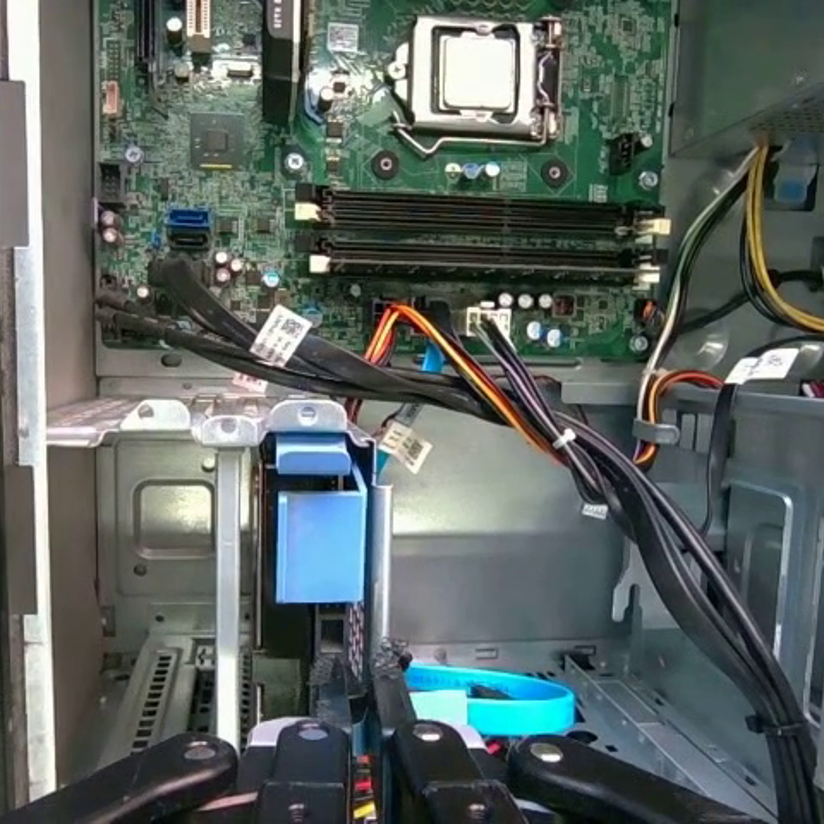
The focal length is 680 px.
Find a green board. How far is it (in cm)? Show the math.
Pixel: (615, 38)
Endpoints: (115, 179), (646, 179)
Span in the image = 646 − 115 = 531 px
True span ≈ 22.9 cm
Distance from the camera = focal length × true span / span in the image = 680 × 22.9 / 531 = 29.3 cm
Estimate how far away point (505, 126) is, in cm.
28.7
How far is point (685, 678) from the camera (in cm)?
28.6
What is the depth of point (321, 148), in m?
0.285
